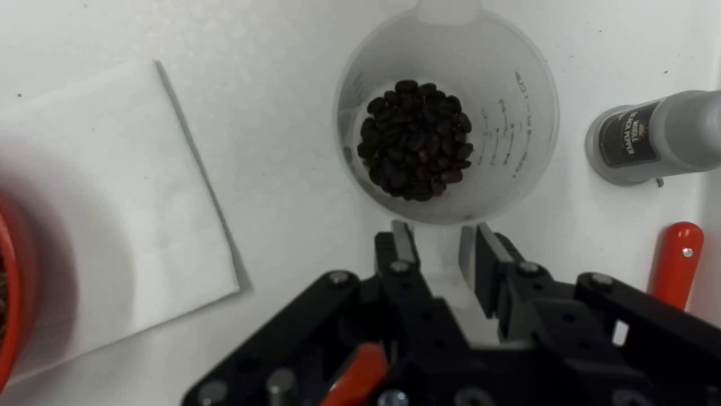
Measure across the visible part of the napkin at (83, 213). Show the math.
Real size ~ 14.7 cm
Endpoints: (39, 97), (129, 336)
Size in pixels = sqrt((129 - 39)**2 + (336 - 97)**2) = 255 px
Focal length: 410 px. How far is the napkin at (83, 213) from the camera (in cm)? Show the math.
Depth = focal length * real size / size in pixels = 410 * 14.7 / 255 = 23.6 cm
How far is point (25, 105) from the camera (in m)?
0.24
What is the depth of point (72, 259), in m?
0.23
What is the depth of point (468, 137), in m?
0.22
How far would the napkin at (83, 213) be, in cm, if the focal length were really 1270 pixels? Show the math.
Depth = focal length * real size / size in pixels = 1270 * 14.7 / 255 = 73.2 cm
